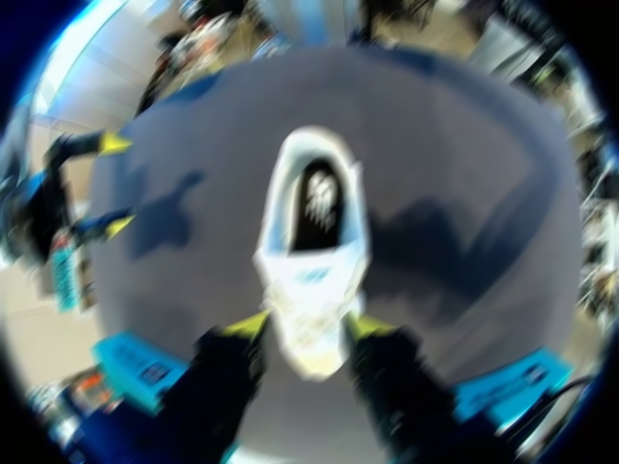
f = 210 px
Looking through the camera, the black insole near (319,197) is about 0.221 m away.
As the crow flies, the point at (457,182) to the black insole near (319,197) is 0.206 m.
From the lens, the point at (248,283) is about 0.287 m away.
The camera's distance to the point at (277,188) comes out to 0.191 m.
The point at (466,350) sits 0.221 m from the camera.
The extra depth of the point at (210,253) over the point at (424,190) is 0.060 m.
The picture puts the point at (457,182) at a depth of 0.229 m.
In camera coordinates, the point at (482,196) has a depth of 0.220 m.
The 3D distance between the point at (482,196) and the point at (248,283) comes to 0.379 m.
